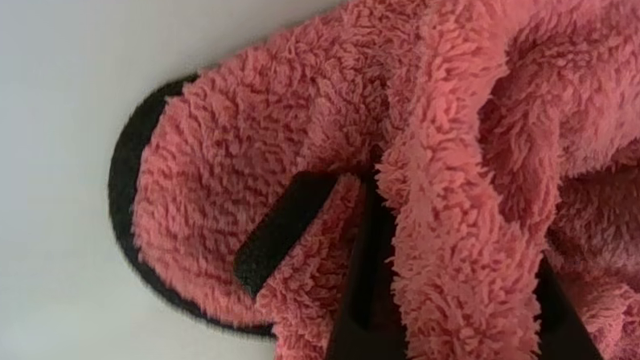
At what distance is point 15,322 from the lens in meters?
0.151

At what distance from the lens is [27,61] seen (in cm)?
12.8

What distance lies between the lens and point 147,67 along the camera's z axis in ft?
0.409

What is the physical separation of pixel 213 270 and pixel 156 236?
0.61 inches

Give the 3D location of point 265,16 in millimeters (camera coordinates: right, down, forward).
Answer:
(-12, -36, 120)

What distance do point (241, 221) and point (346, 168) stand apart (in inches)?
1.17

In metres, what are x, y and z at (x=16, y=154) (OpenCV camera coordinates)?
(-0.072, -0.006, 0.136)

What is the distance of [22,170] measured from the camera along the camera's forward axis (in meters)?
0.137

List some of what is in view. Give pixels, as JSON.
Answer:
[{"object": "towel", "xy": [468, 239]}]

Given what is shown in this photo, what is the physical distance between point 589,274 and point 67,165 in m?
0.130

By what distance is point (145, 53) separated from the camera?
0.123 meters

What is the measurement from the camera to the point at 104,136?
0.431 feet

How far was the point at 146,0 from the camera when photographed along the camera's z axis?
0.119 meters

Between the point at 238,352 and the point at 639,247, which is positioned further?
the point at 238,352

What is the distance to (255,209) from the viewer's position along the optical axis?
12.9 centimetres

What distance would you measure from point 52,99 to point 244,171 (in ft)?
0.153
